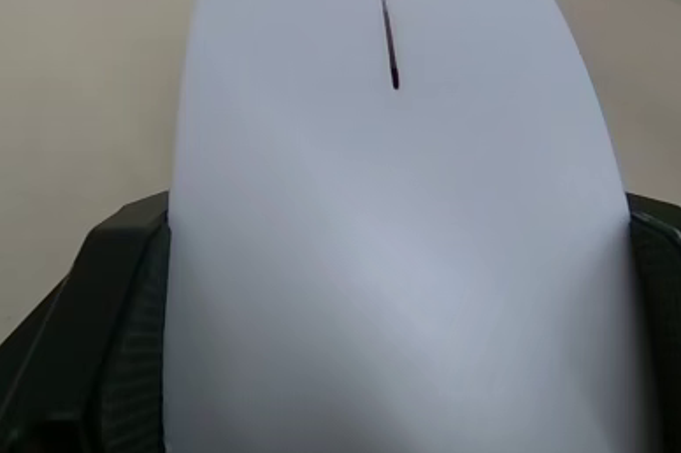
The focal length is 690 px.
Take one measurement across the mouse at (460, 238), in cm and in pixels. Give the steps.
True span ≈ 5.3 cm
Edges: (172, 238), (627, 238)
Span in the image = 627 − 172 = 455 px
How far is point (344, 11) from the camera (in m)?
0.10
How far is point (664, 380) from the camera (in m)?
0.07
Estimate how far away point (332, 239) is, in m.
0.08
